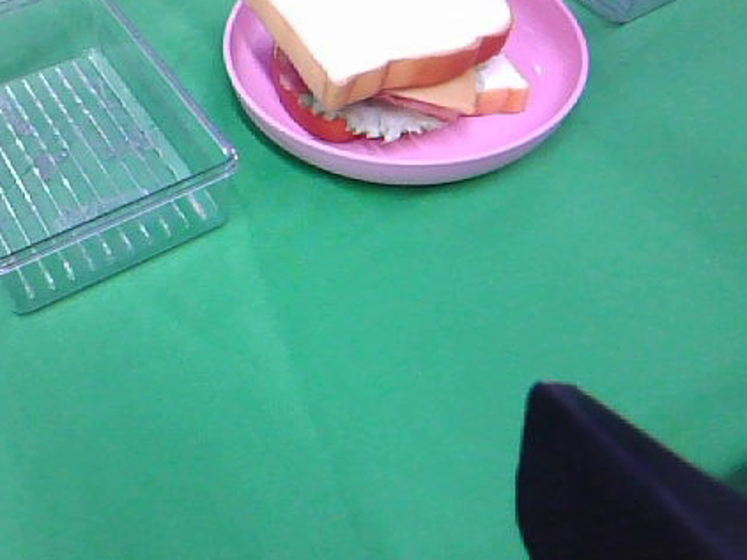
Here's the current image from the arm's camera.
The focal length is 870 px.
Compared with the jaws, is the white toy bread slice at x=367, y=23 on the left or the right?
right
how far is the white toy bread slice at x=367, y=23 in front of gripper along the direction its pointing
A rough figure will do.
around 15 inches
